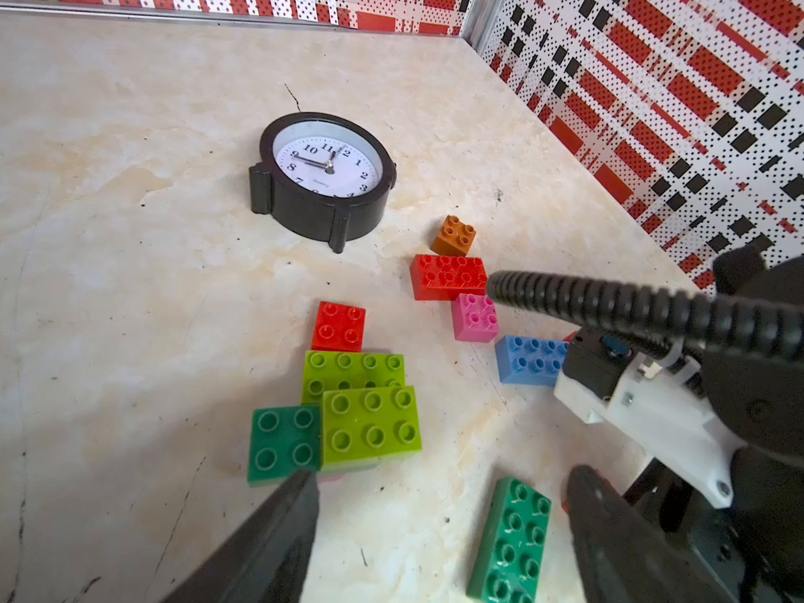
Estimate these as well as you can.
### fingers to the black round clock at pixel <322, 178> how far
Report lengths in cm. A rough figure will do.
26

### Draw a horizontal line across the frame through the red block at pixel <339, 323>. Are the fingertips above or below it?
below

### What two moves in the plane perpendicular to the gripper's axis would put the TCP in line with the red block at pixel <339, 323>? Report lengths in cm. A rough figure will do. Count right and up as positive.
(-7, -4)

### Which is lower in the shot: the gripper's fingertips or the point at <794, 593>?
the point at <794, 593>

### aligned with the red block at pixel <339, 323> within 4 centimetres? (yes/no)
no

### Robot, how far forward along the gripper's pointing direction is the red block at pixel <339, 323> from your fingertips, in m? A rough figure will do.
0.14

